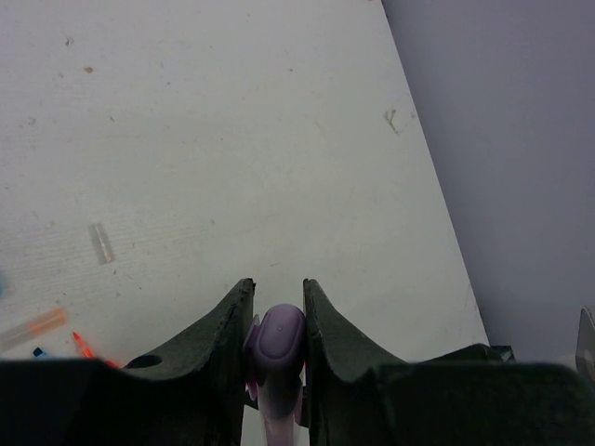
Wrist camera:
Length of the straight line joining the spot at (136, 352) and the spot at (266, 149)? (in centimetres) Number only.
25.1
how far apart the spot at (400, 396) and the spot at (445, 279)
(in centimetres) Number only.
61.8
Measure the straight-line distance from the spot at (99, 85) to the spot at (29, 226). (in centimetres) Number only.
14.0
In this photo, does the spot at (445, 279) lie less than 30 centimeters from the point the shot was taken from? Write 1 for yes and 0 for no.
0
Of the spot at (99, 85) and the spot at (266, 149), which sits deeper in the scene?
spot at (266, 149)
